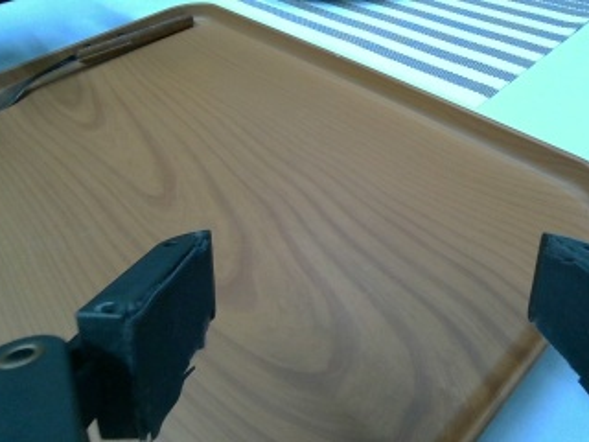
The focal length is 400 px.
1. Determine whether the tray at (311,205) is located at a distance greater than 44cm from the camera. True or false?
False.
2. Give me the range from the camera to the fork at (61,63). Report lengths in cm.
32.6cm.
3. what depth is pixel (6,411) at
Report lengths in cm.
5.3cm.
4. How far does pixel (380,94) lie from the point of view of this shot? Report lengths in cm.
23.9cm.
5. Pixel (420,361): less than 20cm from camera? True or false?
True.
